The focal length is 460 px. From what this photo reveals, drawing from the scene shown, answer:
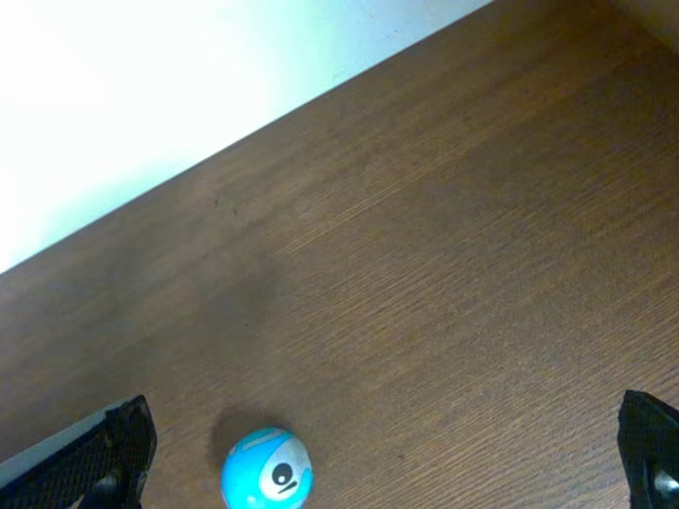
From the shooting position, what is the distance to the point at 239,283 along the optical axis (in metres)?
0.411

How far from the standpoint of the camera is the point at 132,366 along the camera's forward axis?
403mm

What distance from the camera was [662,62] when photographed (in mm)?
400

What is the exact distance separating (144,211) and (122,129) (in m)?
0.087

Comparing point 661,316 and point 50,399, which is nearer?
point 661,316

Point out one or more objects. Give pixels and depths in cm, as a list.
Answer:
- blue ball [266,472]: 28.6 cm

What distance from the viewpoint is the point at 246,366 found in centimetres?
37.8

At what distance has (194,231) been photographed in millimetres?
447

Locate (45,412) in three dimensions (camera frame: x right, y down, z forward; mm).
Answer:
(-247, 134, 405)

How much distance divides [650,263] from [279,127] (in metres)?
0.358

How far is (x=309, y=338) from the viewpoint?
0.375m

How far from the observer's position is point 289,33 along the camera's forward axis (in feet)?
1.344

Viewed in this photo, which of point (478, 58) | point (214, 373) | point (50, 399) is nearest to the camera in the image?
point (214, 373)

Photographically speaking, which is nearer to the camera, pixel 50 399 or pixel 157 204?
pixel 50 399

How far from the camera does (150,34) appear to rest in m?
0.361

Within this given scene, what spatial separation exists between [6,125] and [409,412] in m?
0.377

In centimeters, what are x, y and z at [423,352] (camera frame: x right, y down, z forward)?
(6.5, 7.5, 34.8)

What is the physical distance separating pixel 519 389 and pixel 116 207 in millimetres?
416
